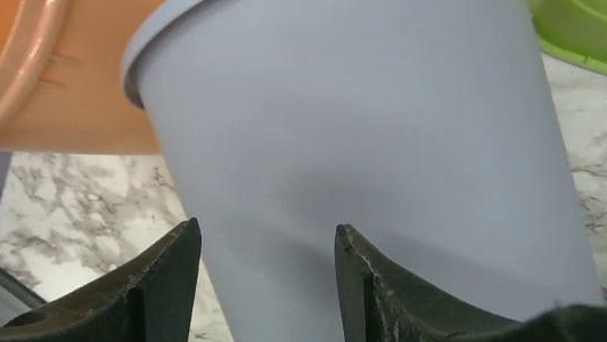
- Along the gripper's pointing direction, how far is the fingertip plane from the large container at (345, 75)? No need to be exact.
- 0.06 meters or so.
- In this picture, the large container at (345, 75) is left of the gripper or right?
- It's right for the large container at (345, 75).
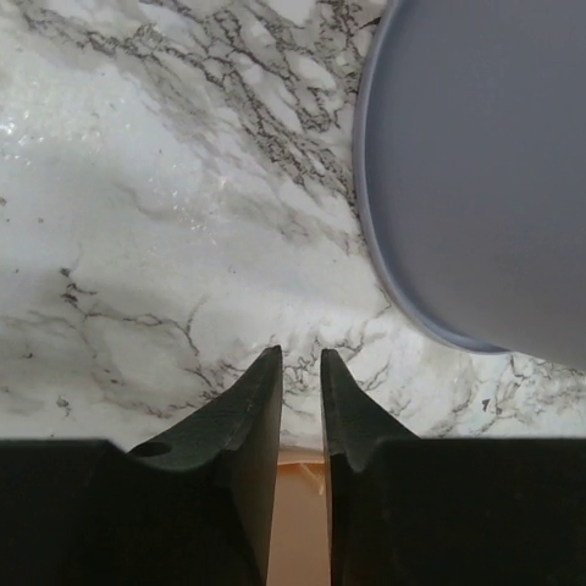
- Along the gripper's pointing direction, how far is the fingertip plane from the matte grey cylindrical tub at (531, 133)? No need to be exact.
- 0.08 meters or so.
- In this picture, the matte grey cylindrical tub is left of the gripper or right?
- It's right for the matte grey cylindrical tub.
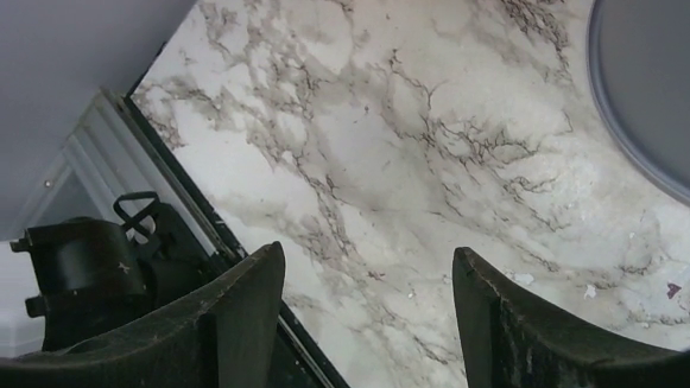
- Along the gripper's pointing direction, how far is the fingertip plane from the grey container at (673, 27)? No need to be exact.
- 0.09 meters or so.
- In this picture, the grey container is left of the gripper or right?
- It's right for the grey container.
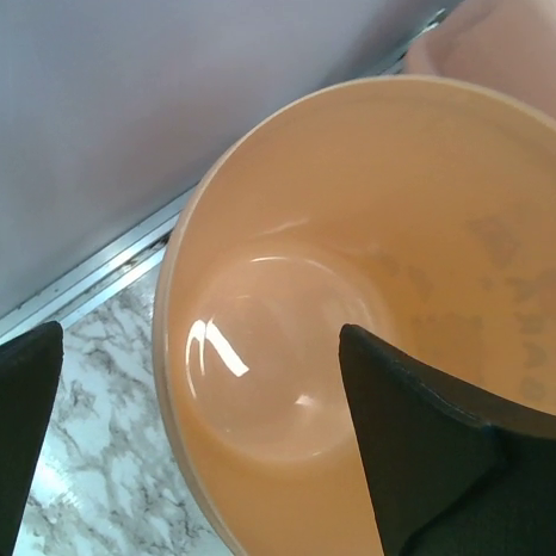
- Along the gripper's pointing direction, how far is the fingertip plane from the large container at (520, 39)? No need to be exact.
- 0.24 meters or so.
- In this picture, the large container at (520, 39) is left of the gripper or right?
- It's right for the large container at (520, 39).
